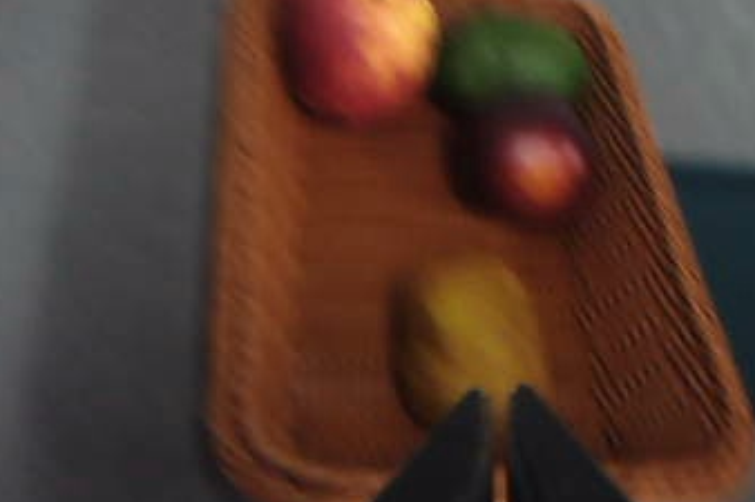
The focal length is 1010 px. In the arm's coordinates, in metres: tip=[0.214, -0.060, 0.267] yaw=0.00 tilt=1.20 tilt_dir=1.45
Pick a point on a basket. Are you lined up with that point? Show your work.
Basket: pixel (287, 375)
Where the gripper would land if it went straight down: below the picture
Error right in the picture ≈ -0.018 m
Error up in the picture ≈ 0.161 m
Picture right, in the arm's axes = (cos(yaw), sin(yaw)) = (cos(0.00), sin(0.00)) = (1.000, 0.000)
Picture up, in the arm's axes = (-sin(yaw), cos(yaw)) = (0.000, 1.000)
Move = error right × picture right + error up × picture up = -0.018 × (1.000, 0.000) + 0.161 × (0.000, 1.000) = (-0.018, 0.161) m
Goal = tip + move = (0.214, -0.060) + (-0.018, 0.161) = (0.196, 0.101) m
Length of the move = √((-0.018)² + 0.161²) = 0.162 m
Lined up (within 0.02 m)? 0.162 ≥ 0.02, so no
